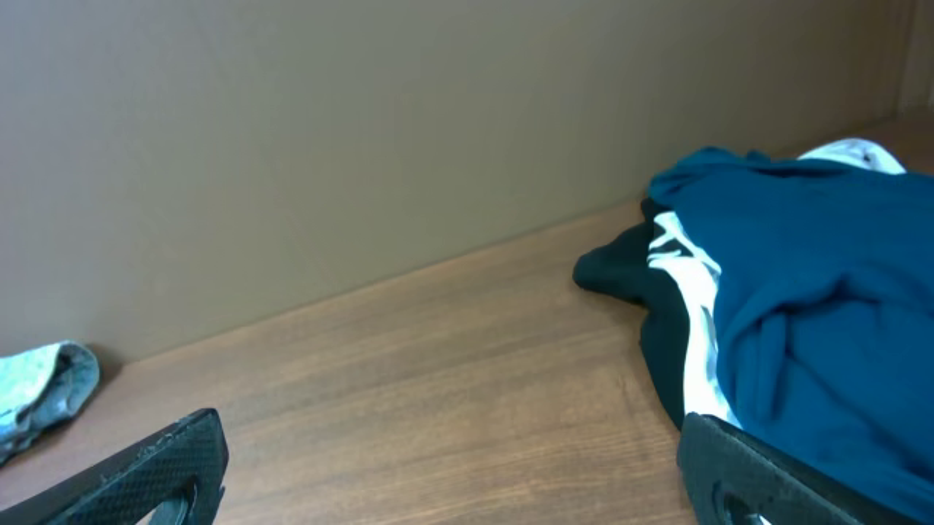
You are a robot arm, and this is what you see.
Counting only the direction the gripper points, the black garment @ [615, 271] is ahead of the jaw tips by 0.322 m.
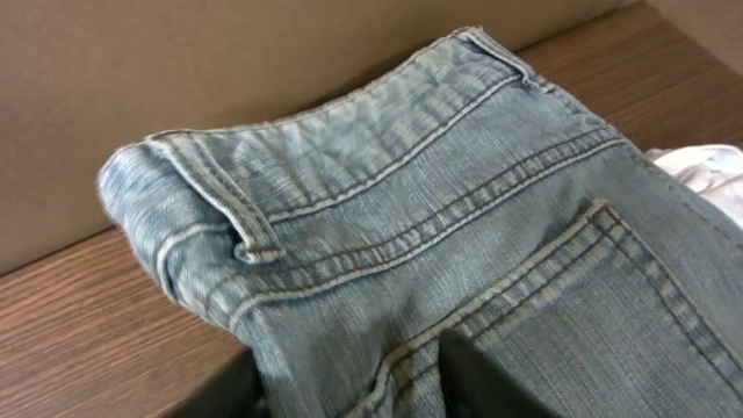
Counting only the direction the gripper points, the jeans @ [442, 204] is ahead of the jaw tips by 0.057 m.
